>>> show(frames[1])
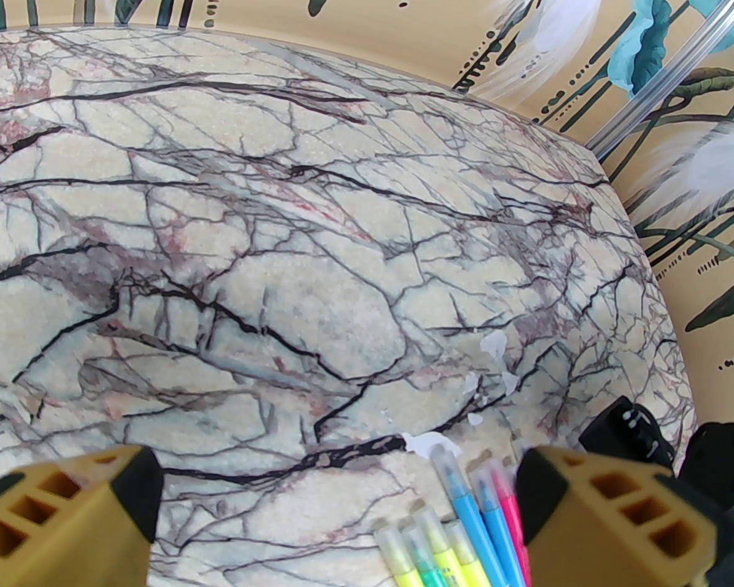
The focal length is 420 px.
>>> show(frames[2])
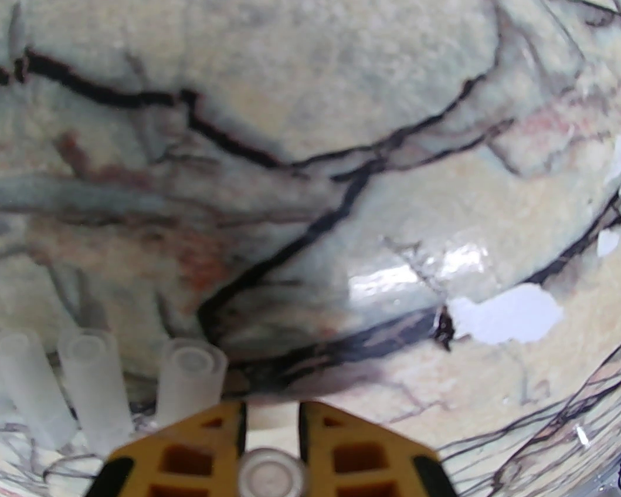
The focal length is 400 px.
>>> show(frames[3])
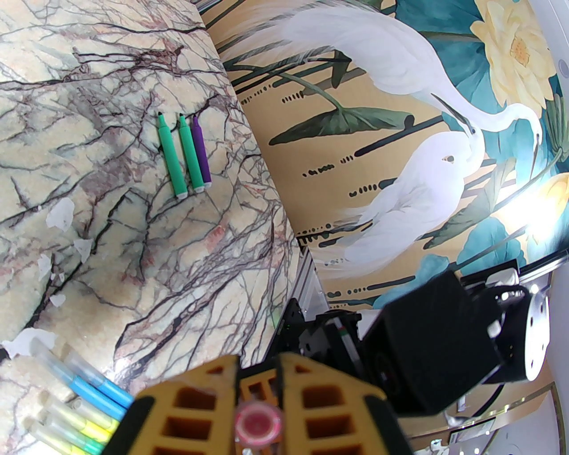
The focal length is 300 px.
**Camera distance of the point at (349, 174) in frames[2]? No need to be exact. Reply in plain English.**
8 cm or so.

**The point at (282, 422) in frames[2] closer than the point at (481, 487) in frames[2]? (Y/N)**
Y

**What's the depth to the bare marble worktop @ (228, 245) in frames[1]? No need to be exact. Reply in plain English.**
Its depth is about 28 cm.

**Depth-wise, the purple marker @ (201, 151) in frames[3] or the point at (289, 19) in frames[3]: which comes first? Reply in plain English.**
The purple marker @ (201, 151) in frames[3] is the nearer one.

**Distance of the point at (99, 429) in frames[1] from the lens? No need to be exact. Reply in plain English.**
Looks like 19 cm.

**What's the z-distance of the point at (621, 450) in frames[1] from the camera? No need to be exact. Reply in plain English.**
That's 23 cm.

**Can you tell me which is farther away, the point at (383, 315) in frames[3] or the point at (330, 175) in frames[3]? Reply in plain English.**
The point at (330, 175) in frames[3].

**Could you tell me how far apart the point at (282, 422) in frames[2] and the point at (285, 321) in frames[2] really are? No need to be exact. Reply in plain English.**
About 4 cm.

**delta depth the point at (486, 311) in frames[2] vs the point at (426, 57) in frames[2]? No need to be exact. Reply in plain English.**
I'd say 3 cm.

